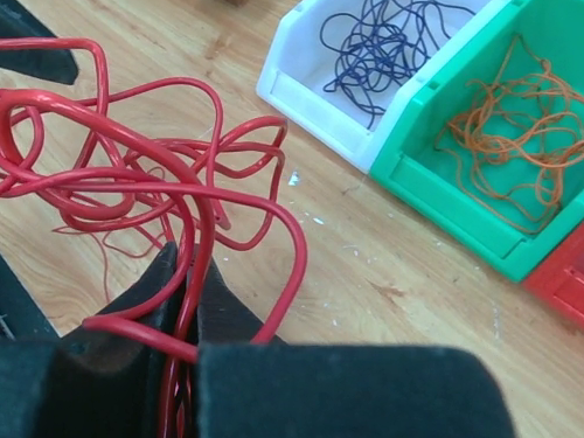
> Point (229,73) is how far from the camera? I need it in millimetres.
472 mm.
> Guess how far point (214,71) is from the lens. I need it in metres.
0.474 m.
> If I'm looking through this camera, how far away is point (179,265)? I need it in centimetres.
12.1 cm.
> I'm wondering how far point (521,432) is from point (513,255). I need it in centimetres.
10.8 cm.
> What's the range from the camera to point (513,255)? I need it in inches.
13.4 in.
